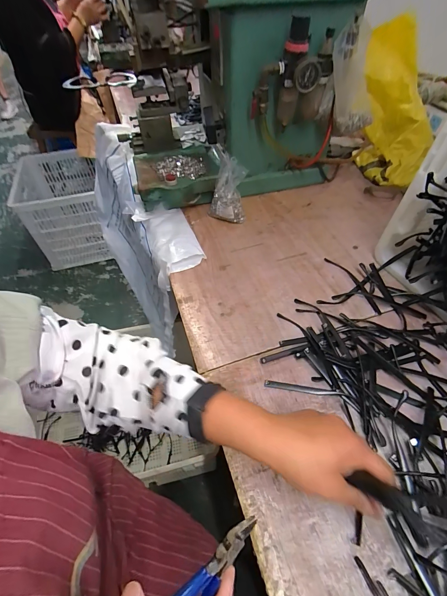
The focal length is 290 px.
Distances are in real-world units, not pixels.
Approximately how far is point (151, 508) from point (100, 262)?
1.43 metres

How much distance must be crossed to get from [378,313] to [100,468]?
0.47m

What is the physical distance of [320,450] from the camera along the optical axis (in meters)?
0.24

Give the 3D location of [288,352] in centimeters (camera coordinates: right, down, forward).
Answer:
(9.2, 7.8, 41.5)

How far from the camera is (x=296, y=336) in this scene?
42.9cm

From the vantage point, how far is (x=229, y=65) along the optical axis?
1.648ft

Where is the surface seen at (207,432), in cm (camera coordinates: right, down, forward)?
(-1.5, 12.2, 26.5)

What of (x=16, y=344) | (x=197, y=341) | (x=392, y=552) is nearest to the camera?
(x=16, y=344)

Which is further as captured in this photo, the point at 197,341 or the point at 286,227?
the point at 286,227

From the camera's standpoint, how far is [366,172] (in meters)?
0.70

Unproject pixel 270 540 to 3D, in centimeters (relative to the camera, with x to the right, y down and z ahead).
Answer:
(4.6, 23.9, 28.7)

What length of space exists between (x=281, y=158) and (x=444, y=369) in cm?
49.5

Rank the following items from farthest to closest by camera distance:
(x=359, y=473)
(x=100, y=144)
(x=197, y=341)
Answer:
(x=100, y=144) → (x=197, y=341) → (x=359, y=473)

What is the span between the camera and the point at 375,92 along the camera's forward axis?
0.65m

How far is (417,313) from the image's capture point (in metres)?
0.45

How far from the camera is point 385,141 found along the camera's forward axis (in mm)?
682

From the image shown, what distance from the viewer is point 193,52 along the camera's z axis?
1.988 ft

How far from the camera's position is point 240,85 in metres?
0.53

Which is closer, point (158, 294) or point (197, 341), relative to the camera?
point (197, 341)

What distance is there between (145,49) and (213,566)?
73.4 centimetres

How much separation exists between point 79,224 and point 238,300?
4.015ft

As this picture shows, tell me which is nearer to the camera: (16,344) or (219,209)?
(16,344)

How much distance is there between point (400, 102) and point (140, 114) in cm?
57.6
